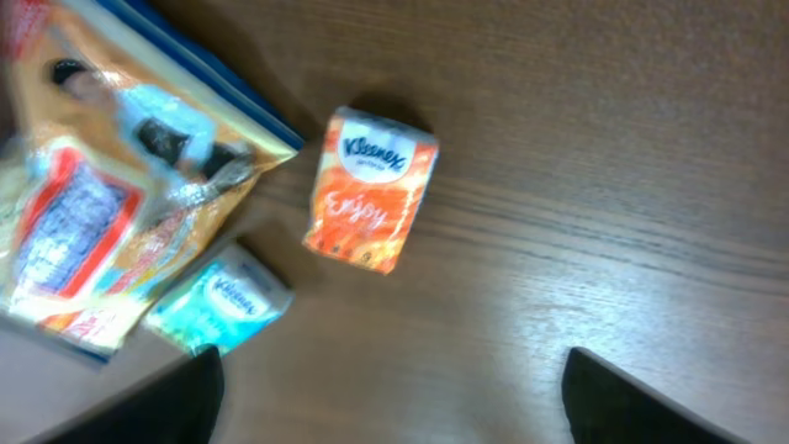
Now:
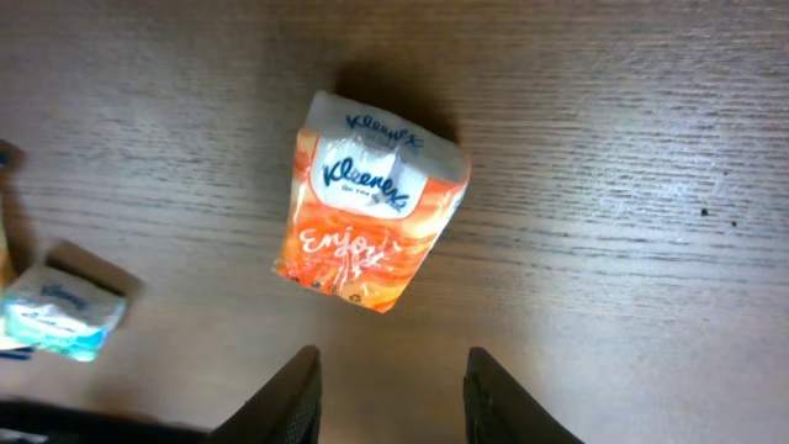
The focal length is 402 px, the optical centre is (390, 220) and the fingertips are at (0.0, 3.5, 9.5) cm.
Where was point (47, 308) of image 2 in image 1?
[245, 281]
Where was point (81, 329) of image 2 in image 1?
[262, 311]
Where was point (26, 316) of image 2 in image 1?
[220, 288]
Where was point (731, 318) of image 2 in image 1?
out of view
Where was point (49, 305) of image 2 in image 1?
[247, 278]
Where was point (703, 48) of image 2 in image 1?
out of view
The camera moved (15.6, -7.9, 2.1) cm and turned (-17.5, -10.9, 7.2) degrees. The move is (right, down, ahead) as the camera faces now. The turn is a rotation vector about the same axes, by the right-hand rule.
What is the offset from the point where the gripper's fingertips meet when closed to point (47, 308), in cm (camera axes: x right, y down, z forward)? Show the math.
In image 1: (245, 281)
Lens distortion: small
With the camera's turn undone = (245, 281) rotated by (17.5, 10.9, -7.2) degrees = (328, 169)
Disparity in x = 328 − 47 = 281 px
Pixels from centre = 328 − 390 = -62 px
Depth = (focal length × move right − pixels from centre × move ahead) ÷ disparity = (402 × 15.6 − (-62) × 2.1) ÷ 281 = (6271.2 − (-130.2)) ÷ 281 = 6401.4 ÷ 281 = 22.8 cm
Right of the camera ≈ -19.8 cm
Down from the camera ≈ 5.1 cm
From the fingertips = (right, down, depth) − fingertips = (-19.8, 5.1, 22.8) − (0.0, 3.5, 9.5) = (-19.8, 1.6, 13.3) cm
Would the fingertips close on that exact spot? no
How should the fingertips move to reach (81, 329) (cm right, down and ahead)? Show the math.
In image 1: (262, 311)
Lens distortion: small
With the camera's turn undone = (262, 311) rotated by (17.5, 10.9, -7.2) degrees = (349, 195)
Disparity in x = 349 − 81 = 268 px
Pixels from centre = 349 − 390 = -41 px
Depth = (focal length × move right − pixels from centre × move ahead) ÷ disparity = (402 × 15.6 − (-41) × 2.1) ÷ 268 = (6271.2 − (-86.1)) ÷ 268 = 6357.3 ÷ 268 = 23.7 cm
Right of the camera ≈ -18.5 cm
Down from the camera ≈ 6.6 cm
From the fingertips = (right, down, depth) − fingertips = (-18.5, 6.6, 23.7) − (0.0, 3.5, 9.5) = (-18.5, 3.1, 14.2) cm
Would the fingertips close on that exact spot? no
